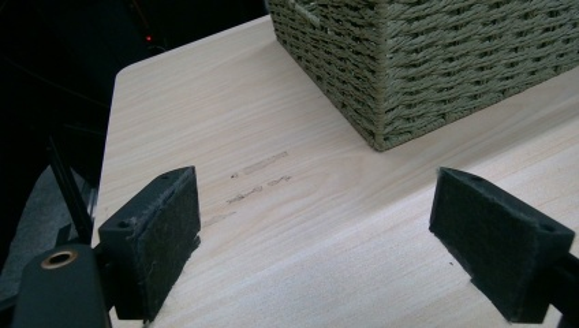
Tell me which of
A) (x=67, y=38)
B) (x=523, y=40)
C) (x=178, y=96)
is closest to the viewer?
(x=523, y=40)

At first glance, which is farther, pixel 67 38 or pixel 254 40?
pixel 67 38

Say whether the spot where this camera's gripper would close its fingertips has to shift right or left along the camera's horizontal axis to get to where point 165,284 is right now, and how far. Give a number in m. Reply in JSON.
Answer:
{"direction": "left", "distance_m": 0.043}

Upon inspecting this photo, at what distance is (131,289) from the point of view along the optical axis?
6.9cm

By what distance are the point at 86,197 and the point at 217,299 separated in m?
1.003

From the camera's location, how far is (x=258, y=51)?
1.289 ft

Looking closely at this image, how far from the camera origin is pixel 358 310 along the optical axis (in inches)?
6.27

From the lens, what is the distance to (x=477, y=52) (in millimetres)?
198

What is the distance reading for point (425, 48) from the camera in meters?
0.183

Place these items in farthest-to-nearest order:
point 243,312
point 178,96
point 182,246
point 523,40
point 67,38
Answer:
point 67,38, point 178,96, point 523,40, point 243,312, point 182,246

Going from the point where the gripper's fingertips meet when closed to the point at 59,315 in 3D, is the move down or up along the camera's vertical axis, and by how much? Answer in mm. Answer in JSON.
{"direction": "down", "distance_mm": 18}

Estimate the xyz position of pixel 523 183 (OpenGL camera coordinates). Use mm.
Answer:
(152, -13, -189)

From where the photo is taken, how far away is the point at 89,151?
93.4 centimetres

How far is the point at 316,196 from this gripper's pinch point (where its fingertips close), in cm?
10.6

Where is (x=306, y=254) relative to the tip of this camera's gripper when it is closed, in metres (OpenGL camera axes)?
(0.001, -0.051, -0.075)

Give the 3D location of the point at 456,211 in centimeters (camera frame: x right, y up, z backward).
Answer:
(5.2, -1.5, -9.0)

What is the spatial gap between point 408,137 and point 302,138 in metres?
0.087

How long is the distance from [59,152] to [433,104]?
1.002 metres

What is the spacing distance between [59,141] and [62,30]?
0.318 meters

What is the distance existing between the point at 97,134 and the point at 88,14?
347 millimetres

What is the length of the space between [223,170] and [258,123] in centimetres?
6.2

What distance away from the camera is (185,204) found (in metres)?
0.088

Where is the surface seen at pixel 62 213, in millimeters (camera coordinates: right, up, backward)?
(-782, -175, -1015)

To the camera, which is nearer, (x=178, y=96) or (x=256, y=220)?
(x=256, y=220)

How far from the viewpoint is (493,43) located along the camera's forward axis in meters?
0.198

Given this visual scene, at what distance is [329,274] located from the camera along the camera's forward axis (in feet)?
0.578

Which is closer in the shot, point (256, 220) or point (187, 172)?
point (187, 172)
